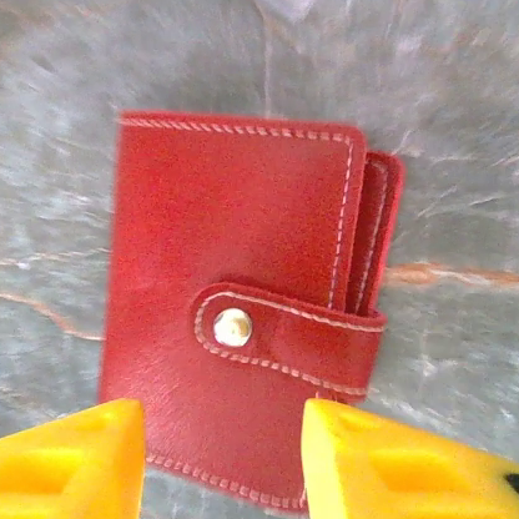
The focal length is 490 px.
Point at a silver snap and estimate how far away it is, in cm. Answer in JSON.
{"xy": [233, 323], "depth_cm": 12.6}
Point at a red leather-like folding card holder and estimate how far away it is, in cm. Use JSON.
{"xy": [252, 223], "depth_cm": 12.4}
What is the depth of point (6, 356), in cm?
19.6
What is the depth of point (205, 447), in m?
0.140
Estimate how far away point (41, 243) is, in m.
0.178
